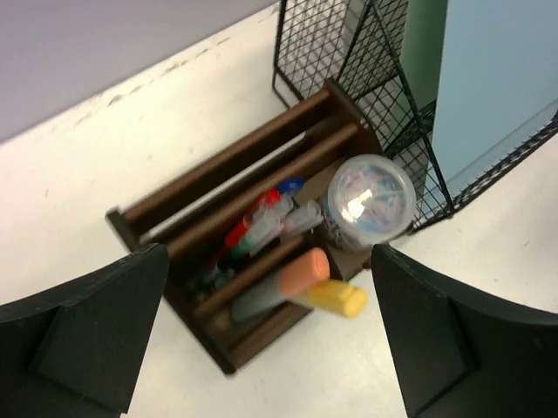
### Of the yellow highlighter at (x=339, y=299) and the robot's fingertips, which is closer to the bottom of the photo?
The yellow highlighter at (x=339, y=299).

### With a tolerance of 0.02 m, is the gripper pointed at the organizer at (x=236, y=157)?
No.

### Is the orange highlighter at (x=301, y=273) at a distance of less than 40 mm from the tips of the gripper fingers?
No.

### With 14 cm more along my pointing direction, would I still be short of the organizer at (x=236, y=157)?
No.

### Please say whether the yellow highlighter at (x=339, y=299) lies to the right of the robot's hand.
Yes.

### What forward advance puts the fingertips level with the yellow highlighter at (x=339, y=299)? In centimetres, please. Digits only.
1.7

